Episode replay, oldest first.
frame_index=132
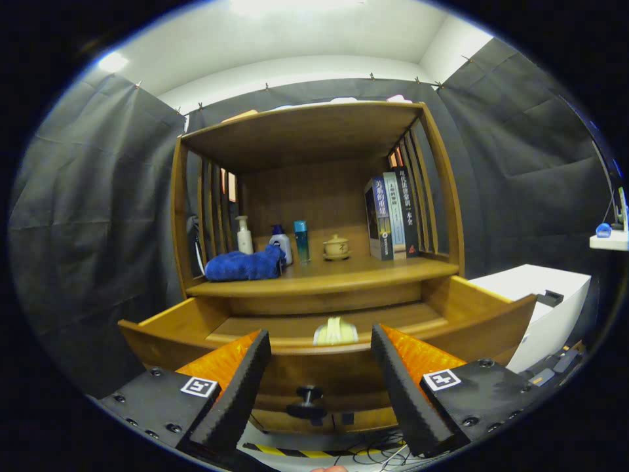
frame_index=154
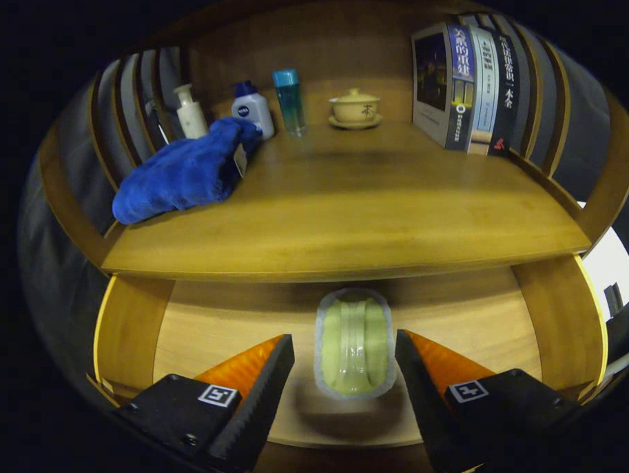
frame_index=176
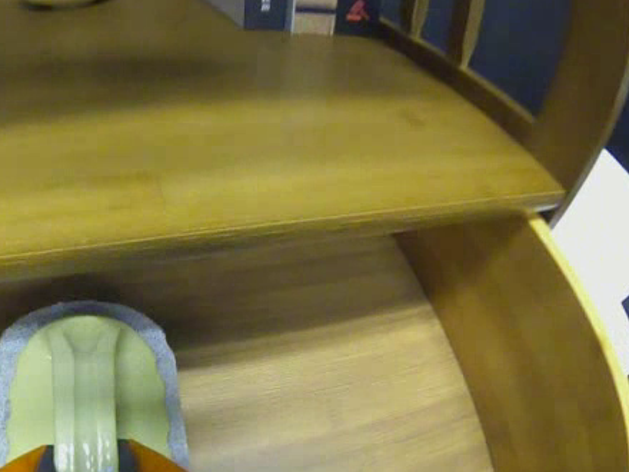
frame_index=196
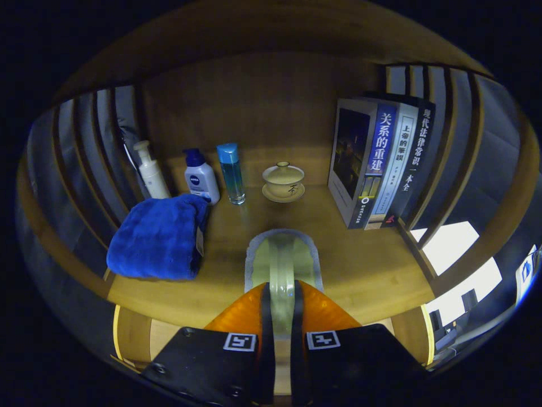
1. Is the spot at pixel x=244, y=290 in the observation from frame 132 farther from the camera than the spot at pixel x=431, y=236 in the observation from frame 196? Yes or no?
yes
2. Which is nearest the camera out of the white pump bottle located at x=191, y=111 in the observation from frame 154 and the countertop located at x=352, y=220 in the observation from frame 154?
countertop
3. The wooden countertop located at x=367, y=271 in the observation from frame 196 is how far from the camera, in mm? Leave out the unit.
229
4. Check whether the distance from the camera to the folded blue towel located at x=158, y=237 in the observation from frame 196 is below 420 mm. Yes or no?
yes
